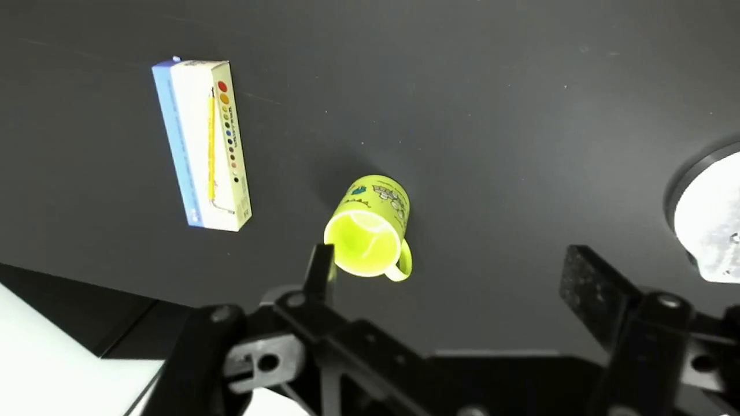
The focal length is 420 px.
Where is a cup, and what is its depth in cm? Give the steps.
Position in the image: (366, 227)
Edge pixels: (367, 175), (367, 276)
Apparent size = 276 − 175 = 101 px
Real size ≈ 12.3 cm
Depth = focal length × real size / apparent size = 420 × 12.3 / 101 = 51.1 cm
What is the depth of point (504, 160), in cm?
49.1
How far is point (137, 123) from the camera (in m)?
0.563
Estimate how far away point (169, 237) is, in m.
0.650
